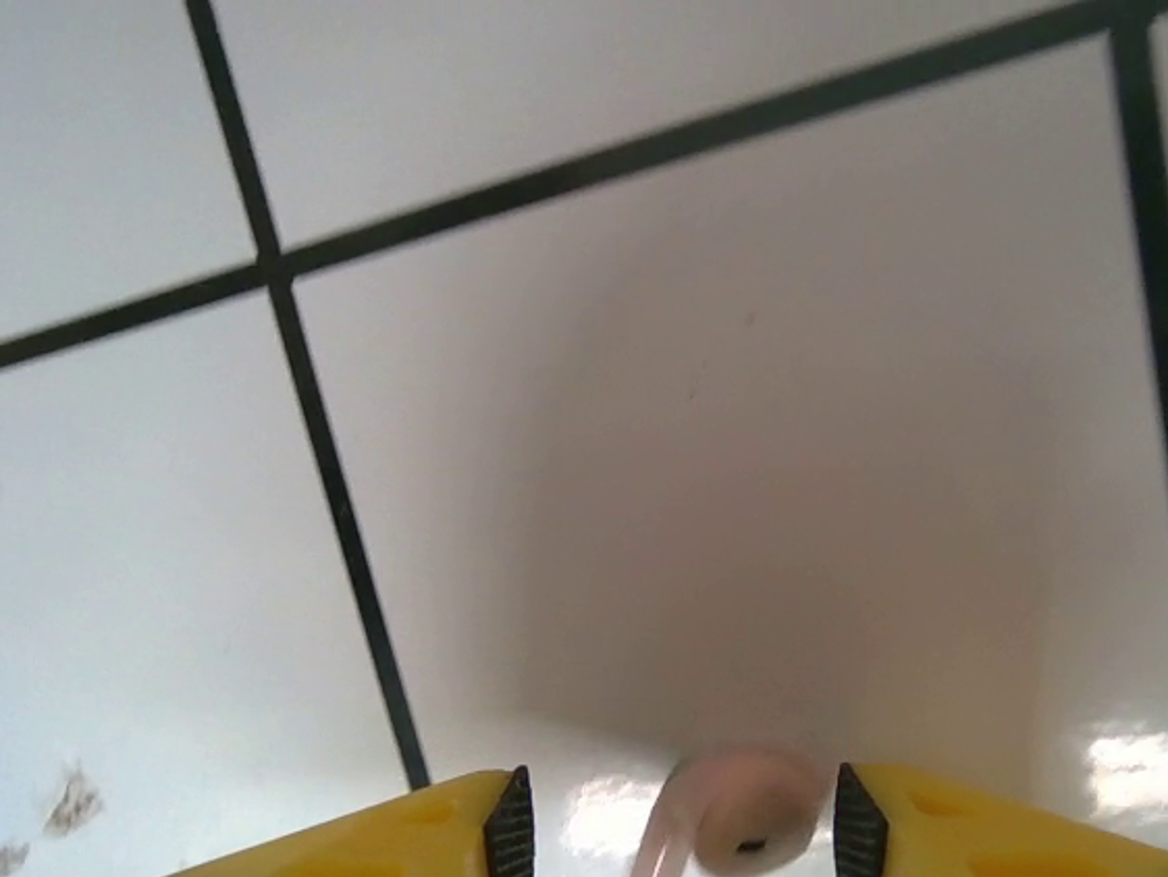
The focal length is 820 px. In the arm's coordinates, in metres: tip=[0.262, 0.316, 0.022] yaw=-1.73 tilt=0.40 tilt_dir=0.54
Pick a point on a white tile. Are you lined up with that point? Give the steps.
White tile: at (181, 645)
Going straight down, the gripper lands at: (702, 770)
Error right in the image ≈ -0.078 m
Error up in the image ≈ 0.011 m
Image right, in the arm's axes = (cos(yaw), sin(yaw)) = (cos(-1.73), sin(-1.73)) = (-0.159, -0.987)
Image up, in the arm's axes = (-sin(yaw), cos(yaw)) = (0.987, -0.159)
Move = error right · image right + error up · image up = -0.078 · (-0.159, -0.987) + 0.011 · (0.987, -0.159) = (0.023, 0.075) m
Goal = tip + move = (0.262, 0.316) + (0.023, 0.075) = (0.285, 0.391) m
Distance to move = √(0.023² + 0.075²) = 0.078 m
Lined up (within 0.02 m)? 0.078 ≥ 0.02, so no
